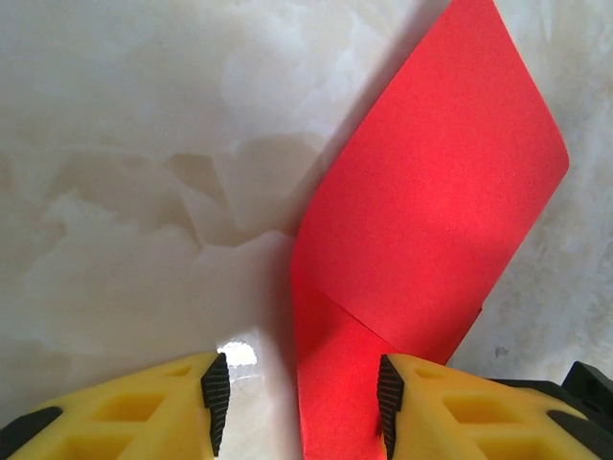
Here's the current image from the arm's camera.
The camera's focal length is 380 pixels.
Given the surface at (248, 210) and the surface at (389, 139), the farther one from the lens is the surface at (389, 139).
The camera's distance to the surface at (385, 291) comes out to 12 cm.
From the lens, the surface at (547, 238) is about 19 cm away.
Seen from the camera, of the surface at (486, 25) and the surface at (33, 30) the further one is the surface at (486, 25).
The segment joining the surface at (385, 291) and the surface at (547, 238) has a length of 12 cm.
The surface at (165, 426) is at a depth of 6 cm.
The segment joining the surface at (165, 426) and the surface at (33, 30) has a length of 7 cm.
